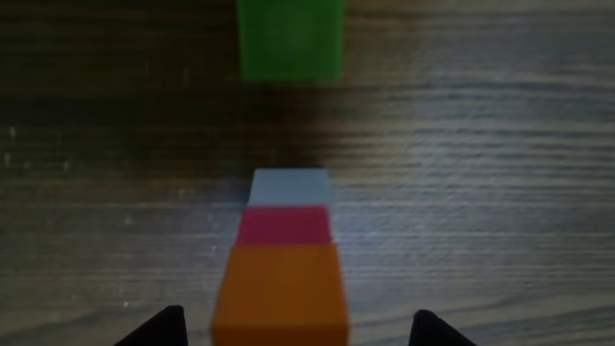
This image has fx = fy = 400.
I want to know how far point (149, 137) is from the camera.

approx. 13.4 cm

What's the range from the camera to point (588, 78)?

approx. 13.4 cm

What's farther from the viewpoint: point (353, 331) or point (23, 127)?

point (353, 331)

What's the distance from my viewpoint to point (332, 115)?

approx. 13.5 cm

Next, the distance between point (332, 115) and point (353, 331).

approx. 9.8 cm

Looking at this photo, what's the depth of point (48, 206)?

approx. 14.2 cm

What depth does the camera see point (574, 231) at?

approx. 15.8 cm

